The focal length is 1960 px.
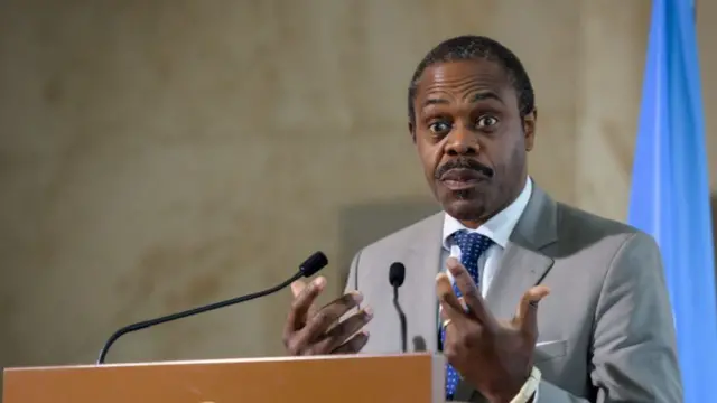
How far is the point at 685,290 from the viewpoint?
5352mm

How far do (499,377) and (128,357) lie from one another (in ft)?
11.2

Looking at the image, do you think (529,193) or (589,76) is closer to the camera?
(529,193)

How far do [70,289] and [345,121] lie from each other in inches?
46.4

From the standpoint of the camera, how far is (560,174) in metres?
6.41

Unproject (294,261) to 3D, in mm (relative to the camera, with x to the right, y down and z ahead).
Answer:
(-221, 205, 6734)

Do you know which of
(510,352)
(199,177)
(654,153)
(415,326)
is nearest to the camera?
(510,352)

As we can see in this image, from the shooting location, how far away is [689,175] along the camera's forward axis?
5488 mm

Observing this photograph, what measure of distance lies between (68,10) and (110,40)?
23cm

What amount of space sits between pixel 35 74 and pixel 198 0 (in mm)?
694

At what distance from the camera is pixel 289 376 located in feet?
9.60

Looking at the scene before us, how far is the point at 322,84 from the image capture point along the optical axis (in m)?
6.88

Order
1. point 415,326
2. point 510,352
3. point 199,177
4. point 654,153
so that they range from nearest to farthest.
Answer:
point 510,352
point 415,326
point 654,153
point 199,177

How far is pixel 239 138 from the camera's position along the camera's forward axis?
692 centimetres

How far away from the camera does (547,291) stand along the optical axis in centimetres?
347

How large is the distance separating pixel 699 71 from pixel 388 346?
1706mm

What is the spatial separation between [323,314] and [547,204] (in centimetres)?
102

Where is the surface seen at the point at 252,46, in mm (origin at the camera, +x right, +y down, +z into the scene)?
(-378, -554, 7012)

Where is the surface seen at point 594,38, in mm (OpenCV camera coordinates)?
(770, -532, 6414)

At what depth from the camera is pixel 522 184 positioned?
4.89 meters

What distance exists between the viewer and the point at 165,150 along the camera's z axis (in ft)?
23.0

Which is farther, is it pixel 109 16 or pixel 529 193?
pixel 109 16

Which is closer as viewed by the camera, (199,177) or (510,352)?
(510,352)
